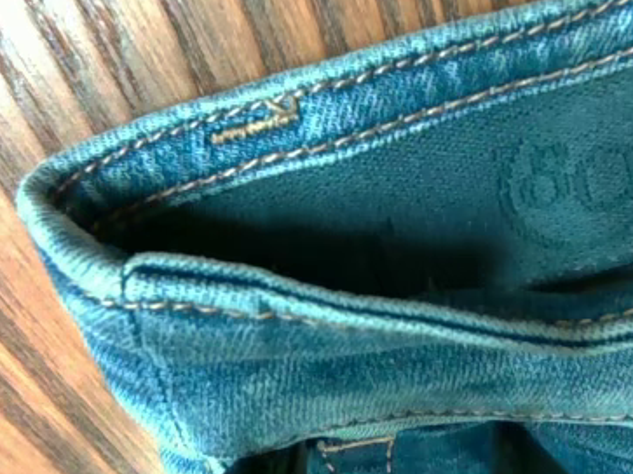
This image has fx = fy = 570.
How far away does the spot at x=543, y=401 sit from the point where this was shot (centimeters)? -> Around 7.6 cm.
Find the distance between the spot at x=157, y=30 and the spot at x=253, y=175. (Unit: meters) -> Roughly 0.020 m in a straight line.
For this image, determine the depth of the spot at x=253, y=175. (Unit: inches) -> Estimated at 2.9 in.
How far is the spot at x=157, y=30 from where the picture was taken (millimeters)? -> Around 68 mm.
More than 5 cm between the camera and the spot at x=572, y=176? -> Yes
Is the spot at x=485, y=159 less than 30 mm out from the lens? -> No
